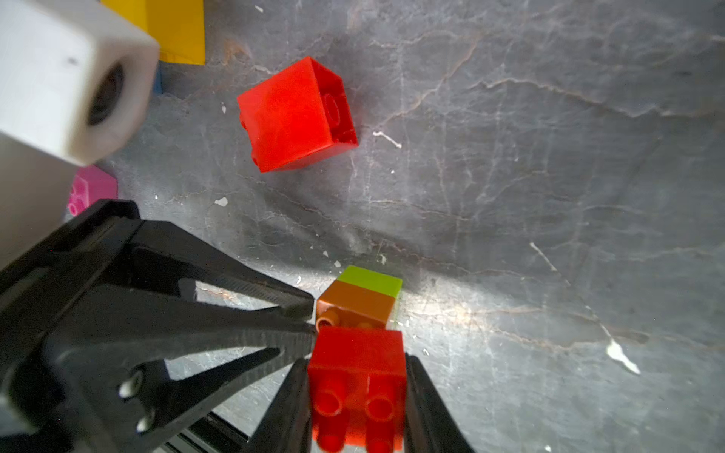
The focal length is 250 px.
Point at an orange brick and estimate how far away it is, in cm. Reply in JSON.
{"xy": [351, 305], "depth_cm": 11.1}
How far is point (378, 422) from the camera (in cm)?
8.0
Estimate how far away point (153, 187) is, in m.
0.19
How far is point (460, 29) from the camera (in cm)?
10.2
